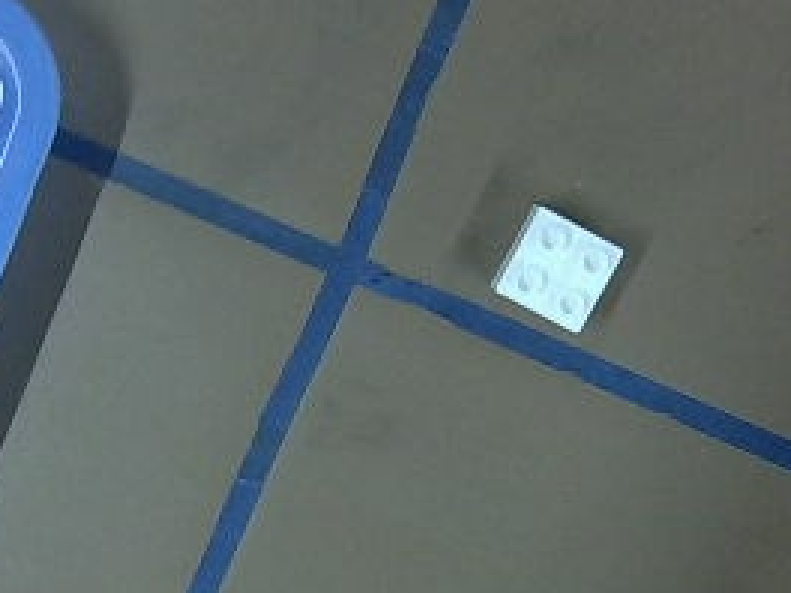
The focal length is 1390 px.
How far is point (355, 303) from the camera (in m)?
0.47
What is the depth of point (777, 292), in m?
0.48
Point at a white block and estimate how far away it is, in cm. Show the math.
Location: (558, 265)
Endpoints: (512, 246), (601, 290)
Apparent size = √((601 − 512)² + (290 − 246)²) = 99 px
True size ≈ 3.3 cm
Distance from the camera = focal length × true size ÷ apparent size = 1390 × 3.3 ÷ 99 = 46.3 cm
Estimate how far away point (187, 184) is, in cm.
46.7
